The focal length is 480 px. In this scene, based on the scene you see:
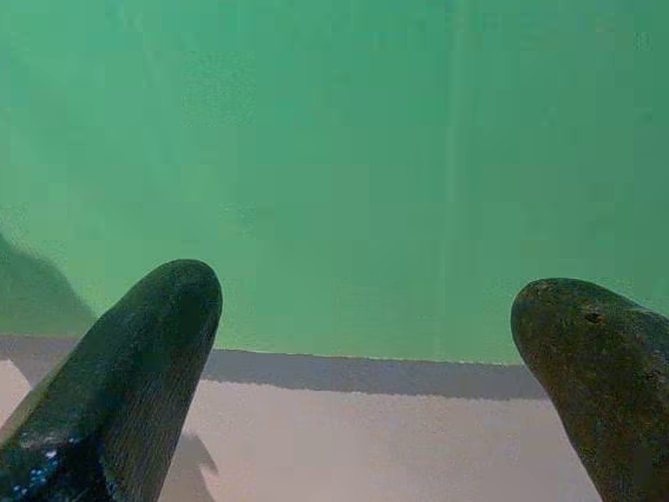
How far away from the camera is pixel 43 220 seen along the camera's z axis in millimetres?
260

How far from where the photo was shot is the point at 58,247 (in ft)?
0.891

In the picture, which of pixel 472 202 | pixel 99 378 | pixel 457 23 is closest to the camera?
pixel 99 378

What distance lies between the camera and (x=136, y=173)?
22.9 centimetres

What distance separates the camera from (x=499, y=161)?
0.195m

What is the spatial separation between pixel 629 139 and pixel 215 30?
0.537 ft

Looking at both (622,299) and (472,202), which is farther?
(472,202)

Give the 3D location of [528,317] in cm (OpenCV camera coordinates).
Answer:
(3.8, 1.3, 9.4)

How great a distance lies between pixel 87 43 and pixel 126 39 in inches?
0.70

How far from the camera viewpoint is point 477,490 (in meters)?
0.381

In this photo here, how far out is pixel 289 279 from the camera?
0.253 m

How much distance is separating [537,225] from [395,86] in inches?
3.41

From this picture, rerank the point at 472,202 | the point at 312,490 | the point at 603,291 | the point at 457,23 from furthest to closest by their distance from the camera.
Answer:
1. the point at 312,490
2. the point at 472,202
3. the point at 457,23
4. the point at 603,291

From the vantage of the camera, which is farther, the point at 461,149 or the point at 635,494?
the point at 461,149

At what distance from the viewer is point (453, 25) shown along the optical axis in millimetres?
169

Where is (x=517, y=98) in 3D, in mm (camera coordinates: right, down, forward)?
(69, -57, 180)

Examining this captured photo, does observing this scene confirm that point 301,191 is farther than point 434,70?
Yes

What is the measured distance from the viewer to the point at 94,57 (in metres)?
0.198

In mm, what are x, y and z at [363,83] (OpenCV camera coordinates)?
(11, -65, 186)

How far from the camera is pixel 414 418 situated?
334mm

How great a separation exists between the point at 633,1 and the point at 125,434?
0.188 m

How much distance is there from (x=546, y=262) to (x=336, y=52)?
13.1 centimetres

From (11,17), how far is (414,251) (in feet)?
0.646
